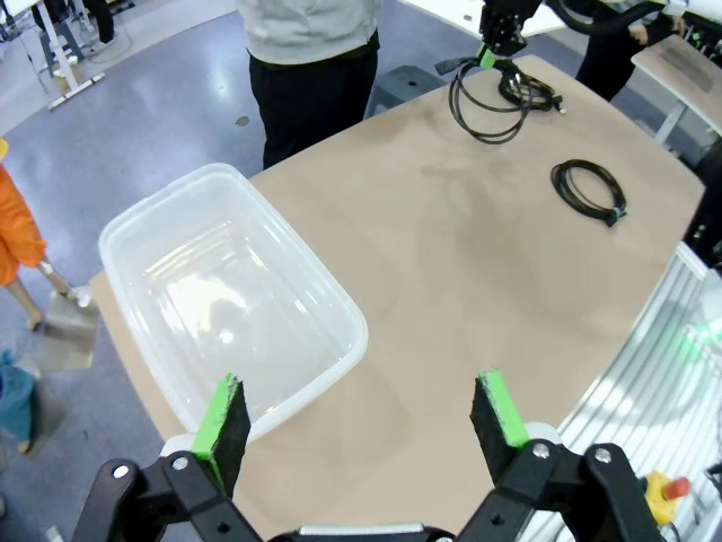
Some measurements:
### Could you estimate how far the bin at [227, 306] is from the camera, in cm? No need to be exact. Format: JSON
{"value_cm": 53}

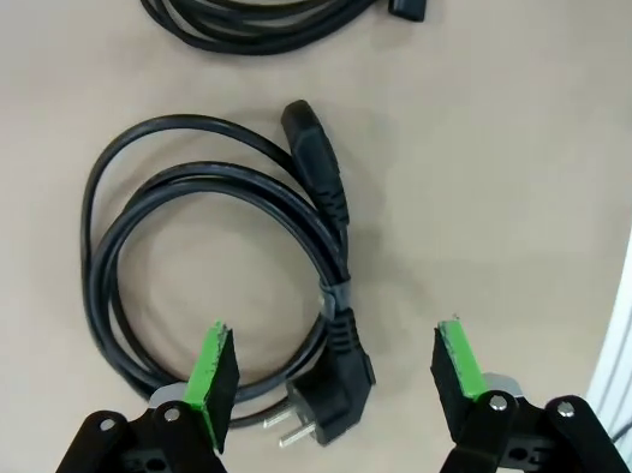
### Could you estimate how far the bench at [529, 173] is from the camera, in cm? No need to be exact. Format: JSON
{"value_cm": 20}

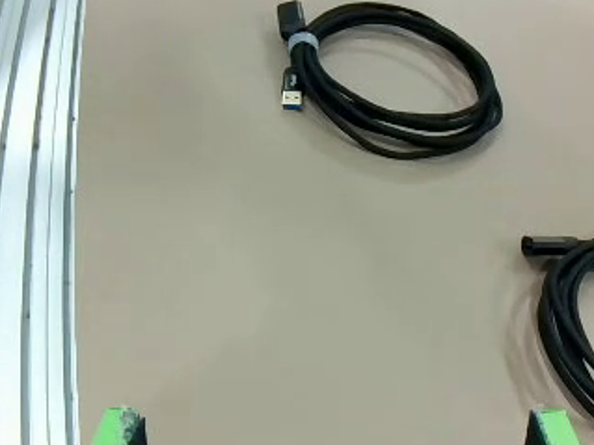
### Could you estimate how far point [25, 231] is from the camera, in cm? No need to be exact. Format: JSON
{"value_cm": 50}

